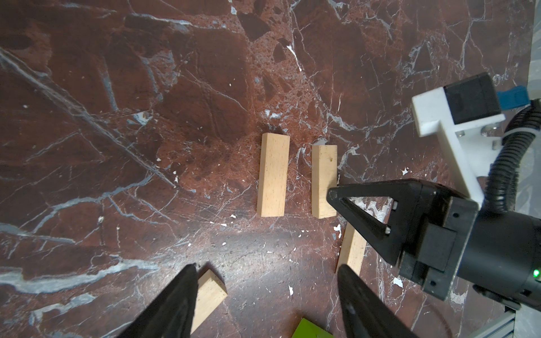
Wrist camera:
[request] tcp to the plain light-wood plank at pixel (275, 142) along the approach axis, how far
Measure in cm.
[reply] 11.2
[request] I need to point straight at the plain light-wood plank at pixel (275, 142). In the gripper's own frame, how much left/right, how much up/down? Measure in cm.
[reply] 0.8 to the right, then 2.7 up
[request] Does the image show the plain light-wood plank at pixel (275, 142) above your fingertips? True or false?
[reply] true
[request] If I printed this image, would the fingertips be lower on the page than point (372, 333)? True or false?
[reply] false
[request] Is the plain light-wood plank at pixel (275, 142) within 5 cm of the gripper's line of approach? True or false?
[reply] true
